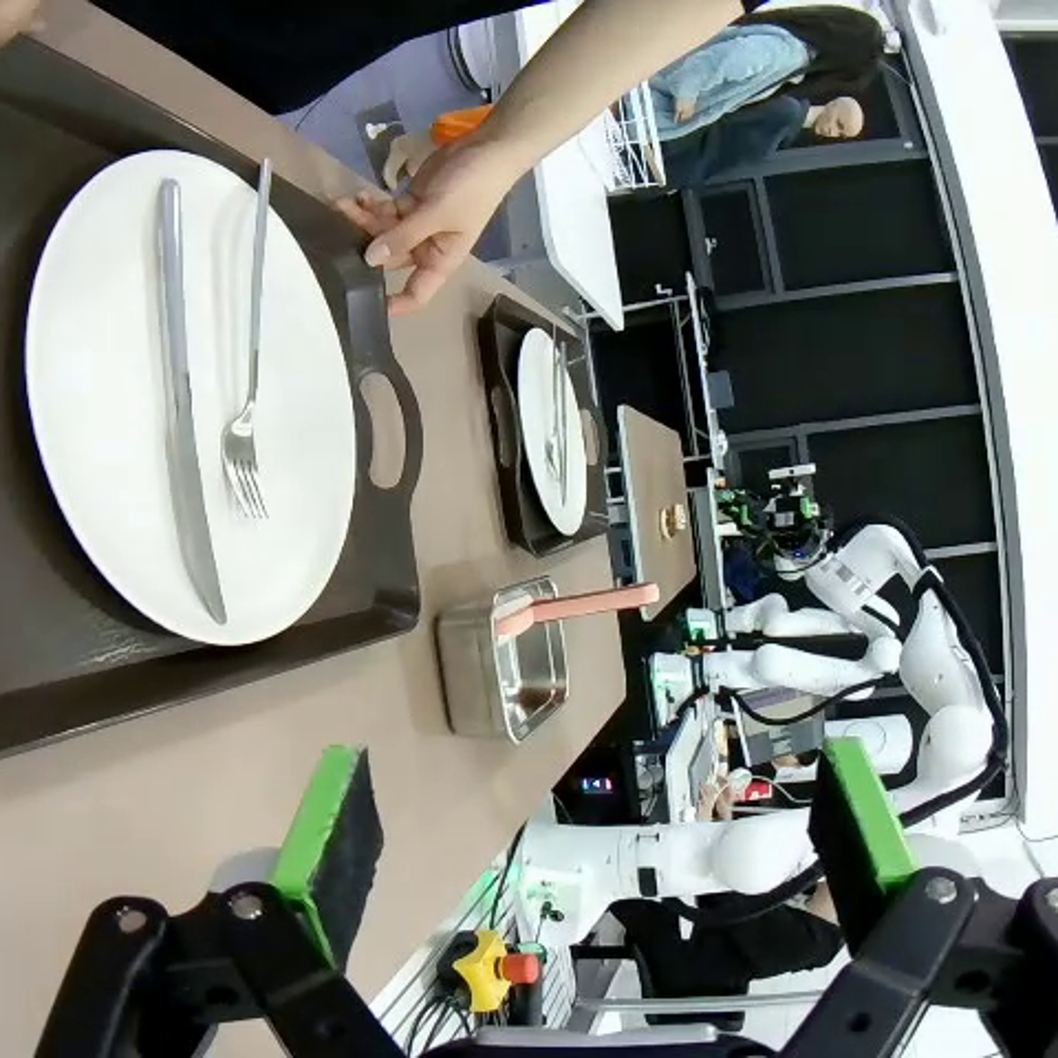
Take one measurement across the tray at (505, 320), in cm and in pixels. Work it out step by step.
Physical size ≈ 29.3 cm
Opposite edges: (530, 311), (565, 547)
Size in pixels = sqrt((565 - 530)^2 + (547 - 311)^2) = 239 px
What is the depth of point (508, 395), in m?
0.85
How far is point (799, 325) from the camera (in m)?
4.59
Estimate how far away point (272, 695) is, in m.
0.42
